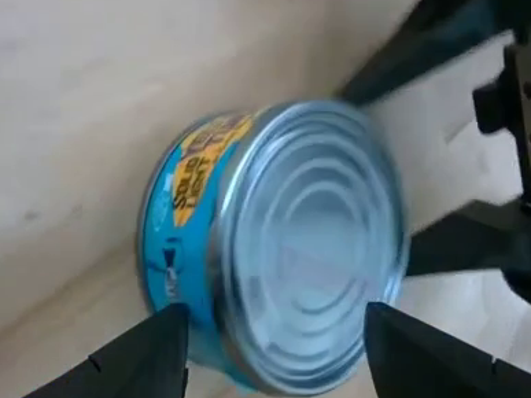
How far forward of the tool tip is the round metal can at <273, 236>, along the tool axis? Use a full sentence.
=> Along where the gripper points, the separation between its tips and the round metal can at <273, 236> is 0.01m.
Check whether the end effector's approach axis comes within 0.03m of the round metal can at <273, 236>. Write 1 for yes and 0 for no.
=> 1
